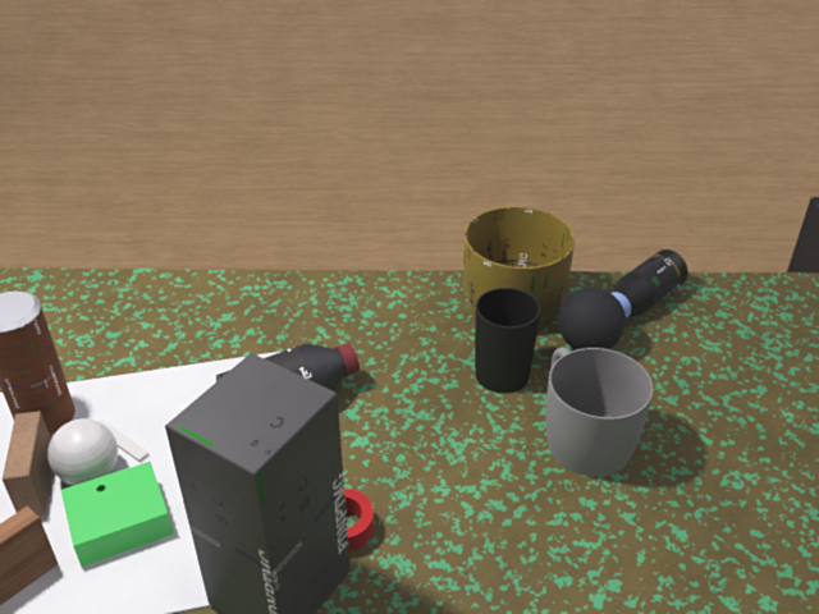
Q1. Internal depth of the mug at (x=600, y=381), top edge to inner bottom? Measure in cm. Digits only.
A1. 7

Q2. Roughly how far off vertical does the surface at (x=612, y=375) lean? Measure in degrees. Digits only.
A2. 2

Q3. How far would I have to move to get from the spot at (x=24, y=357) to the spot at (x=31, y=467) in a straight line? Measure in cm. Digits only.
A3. 9

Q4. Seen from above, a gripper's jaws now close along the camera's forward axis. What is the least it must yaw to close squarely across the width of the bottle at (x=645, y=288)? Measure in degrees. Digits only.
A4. 44

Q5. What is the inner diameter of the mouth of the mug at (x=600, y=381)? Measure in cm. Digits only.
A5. 8

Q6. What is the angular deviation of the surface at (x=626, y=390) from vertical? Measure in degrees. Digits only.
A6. 3

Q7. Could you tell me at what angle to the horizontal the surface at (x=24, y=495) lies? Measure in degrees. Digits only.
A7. 90

